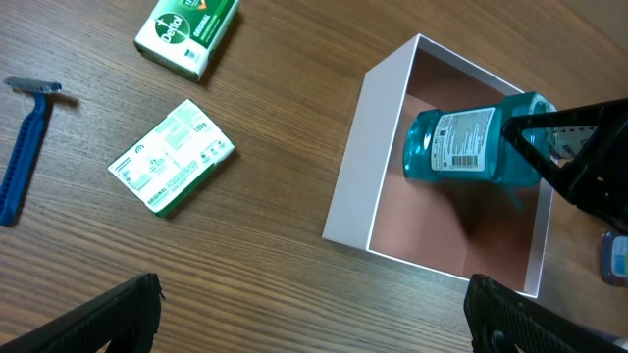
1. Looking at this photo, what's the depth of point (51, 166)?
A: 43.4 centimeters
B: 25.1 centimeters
B: 25.1 centimeters
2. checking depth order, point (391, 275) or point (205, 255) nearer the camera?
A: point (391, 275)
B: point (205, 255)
B: point (205, 255)
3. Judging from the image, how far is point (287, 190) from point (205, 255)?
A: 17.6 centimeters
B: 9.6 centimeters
B: 9.6 centimeters
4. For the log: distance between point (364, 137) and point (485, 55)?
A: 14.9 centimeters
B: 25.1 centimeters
B: 25.1 centimeters
